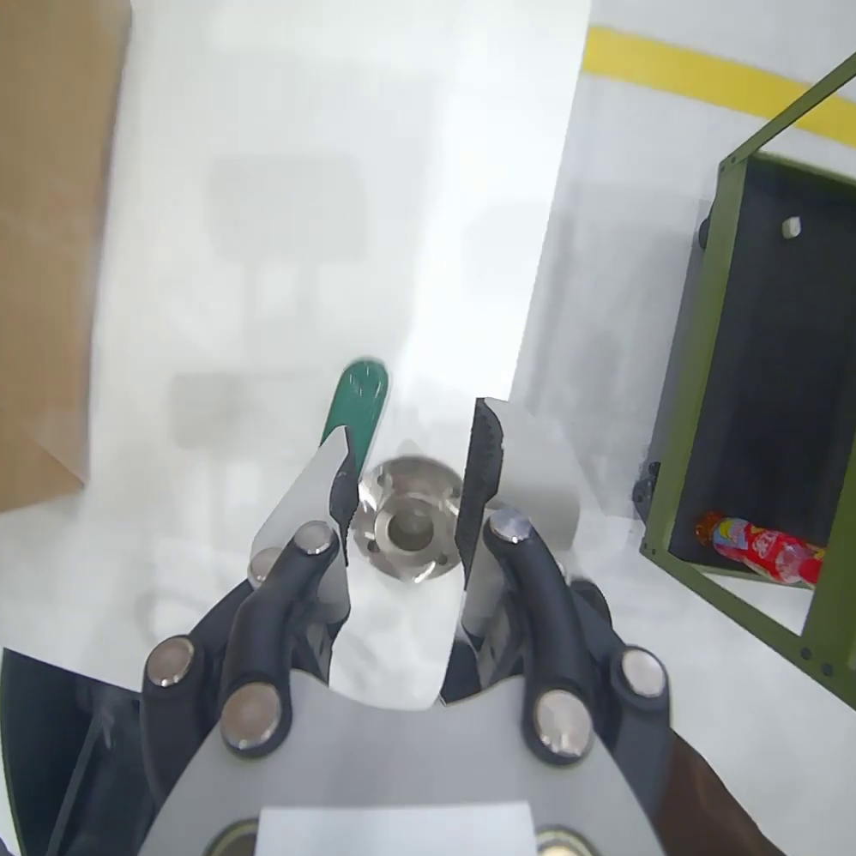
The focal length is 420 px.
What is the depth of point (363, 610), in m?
0.19
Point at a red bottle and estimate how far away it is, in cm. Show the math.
Pixel: (757, 545)
Endpoints: (751, 570), (765, 528)
Apparent span = √((765 - 751)² + (570 - 528)²) = 44 px
Physical span ≈ 6.0 cm
Depth = focal length · physical span / apparent span = 420 · 6.0 / 44 = 57.3 cm
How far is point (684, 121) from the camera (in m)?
0.72
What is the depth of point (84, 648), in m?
0.20
